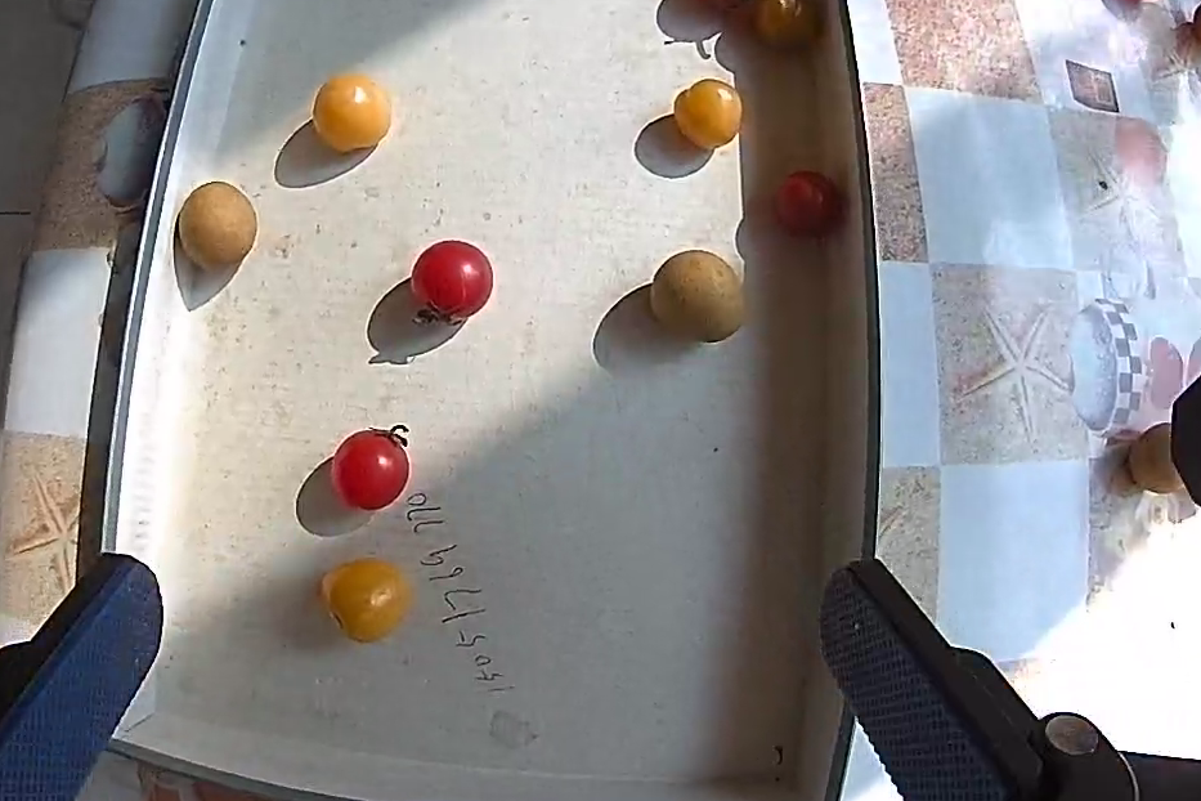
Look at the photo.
Q: How should the white tray at (x=632, y=508) be displaced, using the camera's left/right, up/down and forward/back directions, so that it sits where the round red cherry tomato at (x=367, y=473) is? Measure in cm.
A: 7.4 cm to the left; 1.2 cm up; 1.0 cm back
Q: Is the round red cherry tomato at (x=367, y=473) less than 4 cm wide? Answer yes or no.
A: yes
Q: Which side is the round red cherry tomato at (x=367, y=473) on compared to the dark red tomato at (x=811, y=205) in the image, right or left?
A: left
Q: On the screen, to get to the white tray at (x=632, y=508), which vertical direction does the dark red tomato at (x=811, y=205) need to take?
A: down
